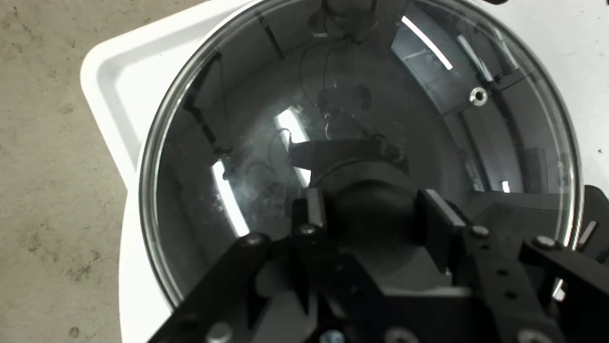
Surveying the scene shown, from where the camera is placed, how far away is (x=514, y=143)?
208 mm

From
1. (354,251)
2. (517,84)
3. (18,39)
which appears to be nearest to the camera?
(354,251)

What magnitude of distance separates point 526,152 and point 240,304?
7.57 inches

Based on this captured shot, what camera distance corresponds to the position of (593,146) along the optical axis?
31.2 cm

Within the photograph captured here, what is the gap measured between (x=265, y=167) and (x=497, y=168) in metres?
0.139

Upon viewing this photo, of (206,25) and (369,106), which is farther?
(206,25)

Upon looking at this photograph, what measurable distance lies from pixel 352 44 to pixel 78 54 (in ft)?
3.573

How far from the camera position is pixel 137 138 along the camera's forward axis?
0.311 m

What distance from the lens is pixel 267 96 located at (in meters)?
0.208

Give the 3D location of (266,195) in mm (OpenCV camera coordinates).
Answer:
(-23, 14, 209)

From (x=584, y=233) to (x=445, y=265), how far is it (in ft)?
0.752

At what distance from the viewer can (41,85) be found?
102.4 centimetres

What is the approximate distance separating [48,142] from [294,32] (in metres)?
1.146

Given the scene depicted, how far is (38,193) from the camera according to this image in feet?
3.543

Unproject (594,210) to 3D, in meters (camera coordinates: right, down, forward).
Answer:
(0.231, 0.031, 0.279)

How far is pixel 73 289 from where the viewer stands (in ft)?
3.716

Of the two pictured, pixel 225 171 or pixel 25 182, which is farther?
pixel 25 182

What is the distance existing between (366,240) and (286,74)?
0.111 metres

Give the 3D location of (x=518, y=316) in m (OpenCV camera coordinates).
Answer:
(0.048, 0.032, 0.079)

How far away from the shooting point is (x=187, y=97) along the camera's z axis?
206 millimetres

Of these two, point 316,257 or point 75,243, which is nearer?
point 316,257

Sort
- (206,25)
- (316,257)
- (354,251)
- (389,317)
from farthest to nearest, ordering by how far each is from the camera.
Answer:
(206,25) > (354,251) > (316,257) > (389,317)

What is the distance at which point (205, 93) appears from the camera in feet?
0.679
